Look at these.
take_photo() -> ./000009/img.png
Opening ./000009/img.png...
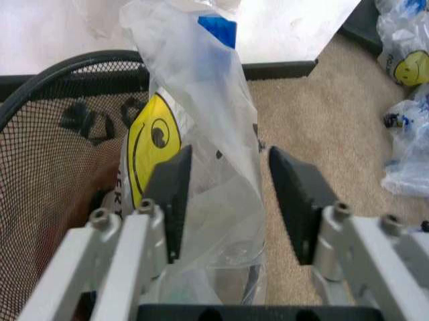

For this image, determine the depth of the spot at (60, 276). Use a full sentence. The range from the camera to the spot at (60, 276) is 66 mm.
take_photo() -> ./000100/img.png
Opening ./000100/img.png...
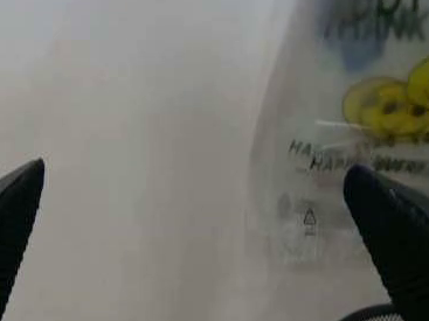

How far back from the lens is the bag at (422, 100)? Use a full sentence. Measured from the camera, the bag at (422, 100) is 522 mm away.
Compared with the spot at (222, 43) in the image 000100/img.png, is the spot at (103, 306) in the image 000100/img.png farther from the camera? Yes.
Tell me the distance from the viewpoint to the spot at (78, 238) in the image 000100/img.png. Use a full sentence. Looking through the camera, the spot at (78, 238) in the image 000100/img.png is about 546 mm away.
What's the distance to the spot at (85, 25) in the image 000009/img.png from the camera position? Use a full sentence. Relative to the camera, the spot at (85, 25) in the image 000009/img.png sits at a depth of 354 mm.
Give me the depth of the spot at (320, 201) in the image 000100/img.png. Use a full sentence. From the lens, the spot at (320, 201) in the image 000100/img.png is about 552 mm away.
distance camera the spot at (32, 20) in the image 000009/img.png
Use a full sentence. The photo places the spot at (32, 20) in the image 000009/img.png at a depth of 323 mm.
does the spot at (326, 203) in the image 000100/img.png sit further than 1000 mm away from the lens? No.
